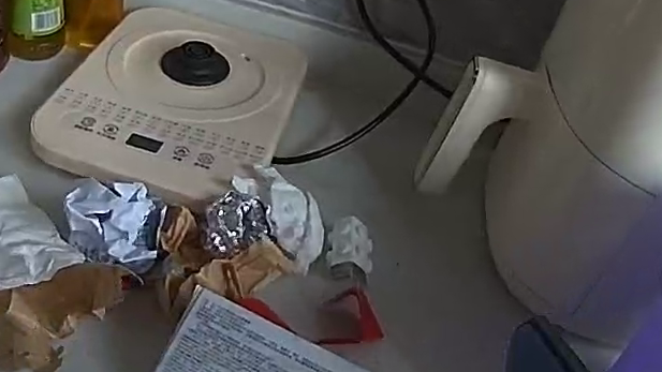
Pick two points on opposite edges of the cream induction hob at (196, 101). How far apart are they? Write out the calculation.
Actual span ≈ 17.7 cm
Opposite edges: (73, 67), (286, 127)
Apparent span = √((286 − 73)² + (127 − 67)²) = 221 px
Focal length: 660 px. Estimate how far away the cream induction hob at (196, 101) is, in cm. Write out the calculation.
Distance from the camera = focal length × actual span / apparent span = 660 × 17.7 / 221 = 52.9 cm
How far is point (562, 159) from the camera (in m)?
0.38
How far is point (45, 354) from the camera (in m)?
0.32
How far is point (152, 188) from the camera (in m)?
0.43
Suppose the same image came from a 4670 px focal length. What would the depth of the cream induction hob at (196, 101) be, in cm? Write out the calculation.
Distance from the camera = focal length × actual span / apparent span = 4670 × 17.7 / 221 = 374.0 cm
